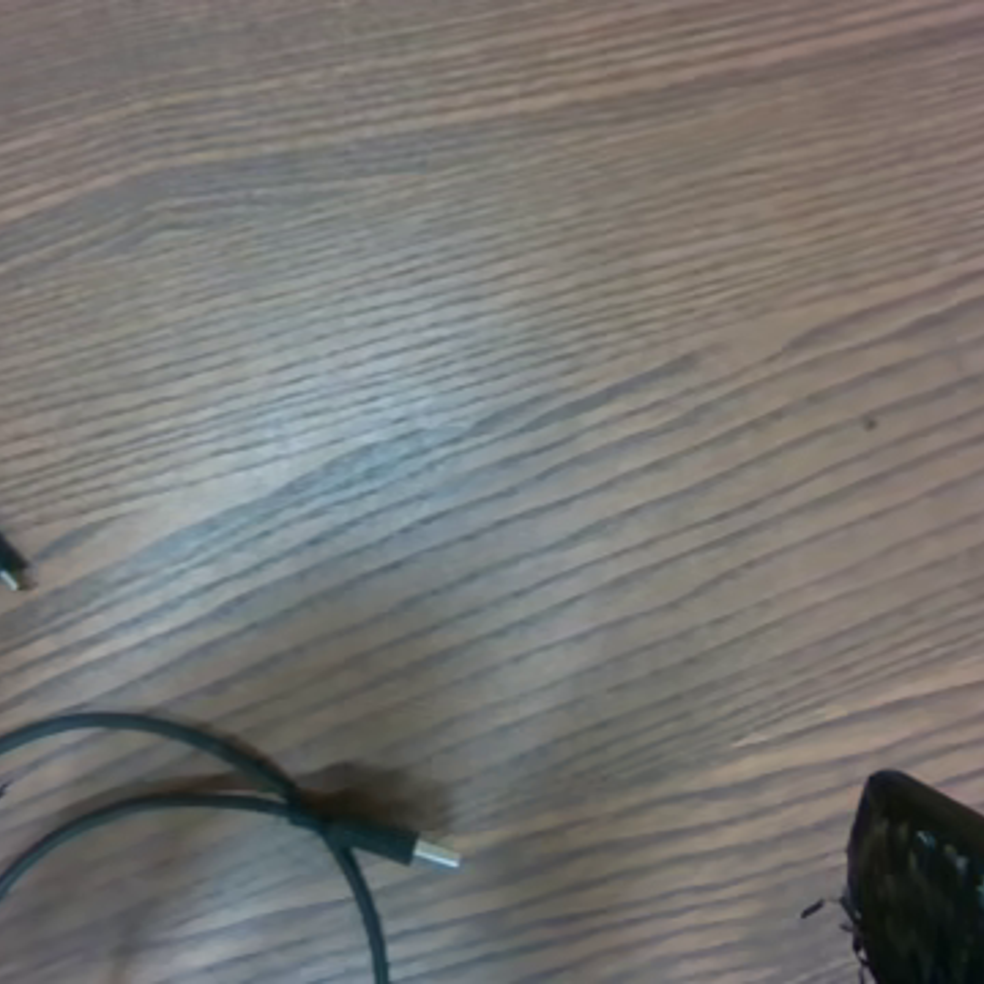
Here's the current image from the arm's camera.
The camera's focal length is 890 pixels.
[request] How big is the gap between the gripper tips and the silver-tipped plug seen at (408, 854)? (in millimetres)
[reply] 161
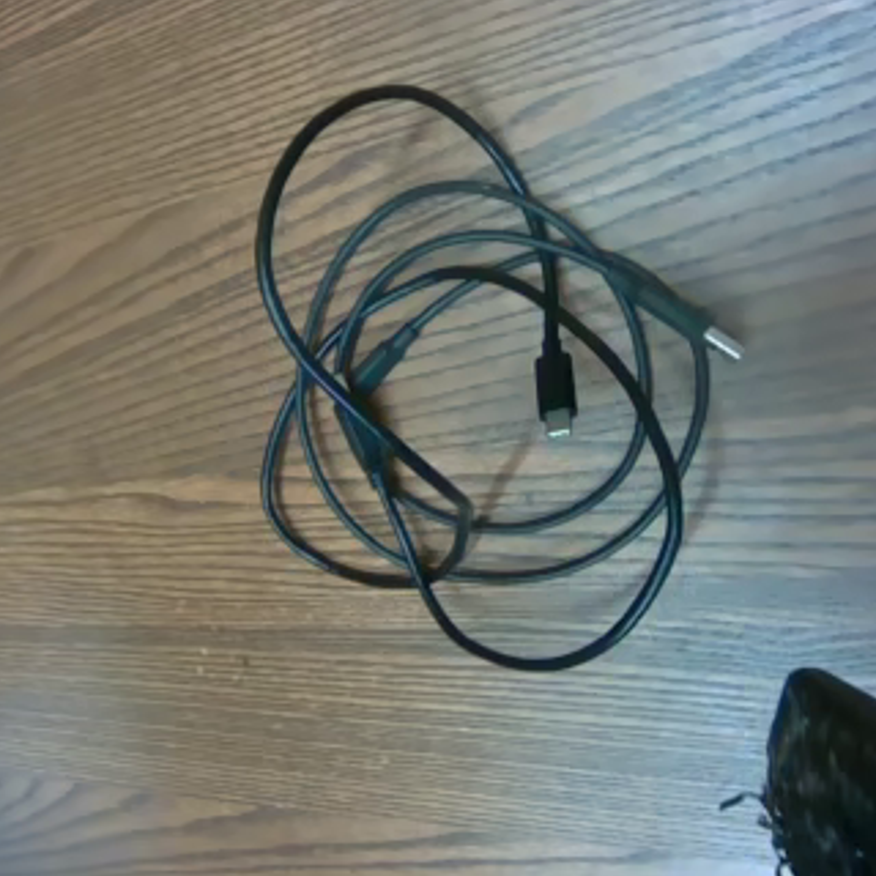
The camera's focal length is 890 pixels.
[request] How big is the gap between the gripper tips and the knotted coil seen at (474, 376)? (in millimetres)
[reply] 247
